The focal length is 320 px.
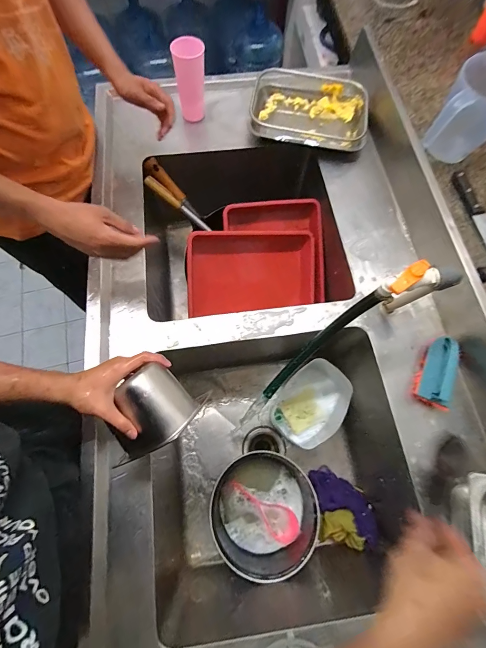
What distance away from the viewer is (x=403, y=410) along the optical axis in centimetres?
64.4

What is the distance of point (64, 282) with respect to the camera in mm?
862

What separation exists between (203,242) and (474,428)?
0.676 m

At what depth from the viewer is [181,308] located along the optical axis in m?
0.997

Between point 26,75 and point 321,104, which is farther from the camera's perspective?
point 321,104

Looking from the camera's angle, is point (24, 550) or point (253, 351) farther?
point (253, 351)

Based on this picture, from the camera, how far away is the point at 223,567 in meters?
0.778

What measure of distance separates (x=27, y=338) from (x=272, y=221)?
1.325 meters

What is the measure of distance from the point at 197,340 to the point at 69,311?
1.168 m

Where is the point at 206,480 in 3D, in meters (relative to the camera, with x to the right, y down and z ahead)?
(-0.096, 0.395, 0.857)

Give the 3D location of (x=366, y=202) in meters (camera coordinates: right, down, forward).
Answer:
(0.301, -0.301, 0.762)

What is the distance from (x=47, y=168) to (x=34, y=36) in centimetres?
20.7

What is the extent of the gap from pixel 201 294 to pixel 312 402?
0.401 meters

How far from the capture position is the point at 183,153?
788 millimetres

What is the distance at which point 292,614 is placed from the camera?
619mm

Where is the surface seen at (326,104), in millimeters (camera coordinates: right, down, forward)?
(227, -600, 822)

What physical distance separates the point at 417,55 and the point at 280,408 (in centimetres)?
107.5

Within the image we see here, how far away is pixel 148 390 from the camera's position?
1.495 ft

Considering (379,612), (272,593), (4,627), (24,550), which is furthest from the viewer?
(272,593)

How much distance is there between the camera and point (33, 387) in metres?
0.436

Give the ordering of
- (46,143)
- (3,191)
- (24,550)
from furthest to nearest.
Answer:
(46,143), (3,191), (24,550)

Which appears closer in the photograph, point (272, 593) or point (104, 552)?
point (104, 552)

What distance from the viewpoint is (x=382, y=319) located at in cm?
67.4
